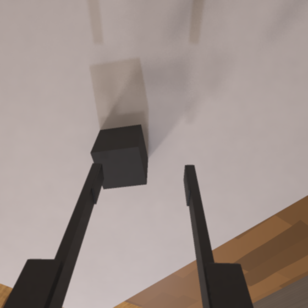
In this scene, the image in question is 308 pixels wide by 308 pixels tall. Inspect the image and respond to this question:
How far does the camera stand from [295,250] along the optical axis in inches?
12.88

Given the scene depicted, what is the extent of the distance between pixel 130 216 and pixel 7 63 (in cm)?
20.0

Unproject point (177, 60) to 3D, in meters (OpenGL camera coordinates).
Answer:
(0.019, 0.075, -0.193)

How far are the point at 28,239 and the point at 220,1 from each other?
34.0cm

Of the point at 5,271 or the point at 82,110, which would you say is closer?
the point at 82,110

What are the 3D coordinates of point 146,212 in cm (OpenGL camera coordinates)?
(-1.0, -7.0, -28.9)

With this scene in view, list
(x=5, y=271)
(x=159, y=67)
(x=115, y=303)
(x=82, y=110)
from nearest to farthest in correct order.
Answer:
(x=159, y=67) → (x=82, y=110) → (x=5, y=271) → (x=115, y=303)

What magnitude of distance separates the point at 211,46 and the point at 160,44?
39 millimetres

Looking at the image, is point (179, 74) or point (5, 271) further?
point (5, 271)

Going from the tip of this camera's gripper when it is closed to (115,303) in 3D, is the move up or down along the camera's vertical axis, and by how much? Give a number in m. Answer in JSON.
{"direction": "down", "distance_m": 0.243}

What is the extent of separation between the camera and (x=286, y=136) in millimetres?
230

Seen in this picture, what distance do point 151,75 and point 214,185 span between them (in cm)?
13.8

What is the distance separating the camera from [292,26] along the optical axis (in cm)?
17.9

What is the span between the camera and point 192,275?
363mm

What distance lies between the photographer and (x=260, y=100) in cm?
21.0

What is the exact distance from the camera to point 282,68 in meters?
0.195

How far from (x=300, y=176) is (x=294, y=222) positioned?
2.98 inches

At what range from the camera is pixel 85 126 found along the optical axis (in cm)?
22.7

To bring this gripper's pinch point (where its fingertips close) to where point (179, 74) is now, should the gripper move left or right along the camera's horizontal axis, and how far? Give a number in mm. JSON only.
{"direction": "right", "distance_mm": 29}

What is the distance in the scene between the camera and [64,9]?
174mm

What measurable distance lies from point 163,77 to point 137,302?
0.383 m

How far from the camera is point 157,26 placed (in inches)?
7.07

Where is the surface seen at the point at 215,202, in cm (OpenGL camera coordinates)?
(7.1, -5.6, -27.9)

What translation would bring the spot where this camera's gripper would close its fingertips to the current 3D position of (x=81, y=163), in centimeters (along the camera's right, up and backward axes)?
(-6.7, 0.3, -6.8)

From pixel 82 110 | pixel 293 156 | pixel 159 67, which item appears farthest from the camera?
pixel 293 156

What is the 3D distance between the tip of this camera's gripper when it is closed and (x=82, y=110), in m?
0.085

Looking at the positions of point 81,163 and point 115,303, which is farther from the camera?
point 115,303
